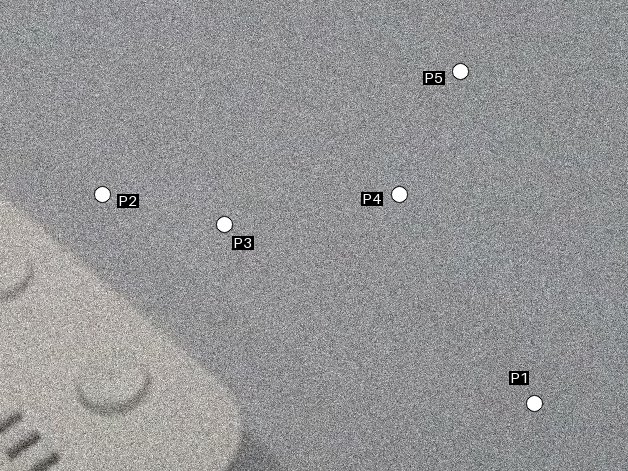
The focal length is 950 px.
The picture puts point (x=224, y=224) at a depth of 27.7cm.
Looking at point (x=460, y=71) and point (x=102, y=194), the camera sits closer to point (x=102, y=194).
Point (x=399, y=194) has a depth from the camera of 29.2cm.
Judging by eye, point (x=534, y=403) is 24.1cm from the camera.
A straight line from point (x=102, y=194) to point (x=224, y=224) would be 3.9cm long.
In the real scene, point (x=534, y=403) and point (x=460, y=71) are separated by 14.0cm, point to point.
